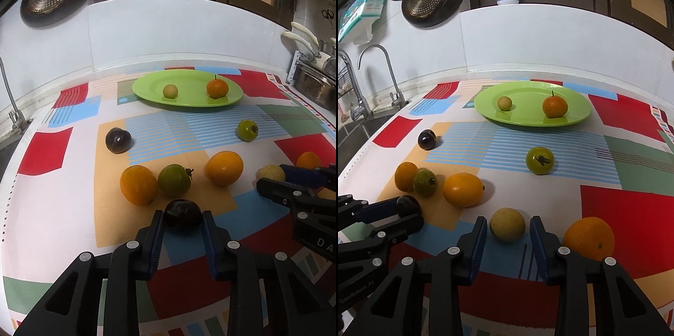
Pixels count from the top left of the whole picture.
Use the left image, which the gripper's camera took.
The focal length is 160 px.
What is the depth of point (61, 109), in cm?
24.5
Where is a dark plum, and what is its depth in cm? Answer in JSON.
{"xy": [183, 214], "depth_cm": 10.6}
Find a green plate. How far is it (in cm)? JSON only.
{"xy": [152, 87], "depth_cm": 28.3}
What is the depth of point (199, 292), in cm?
9.1
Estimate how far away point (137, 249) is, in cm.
7.2
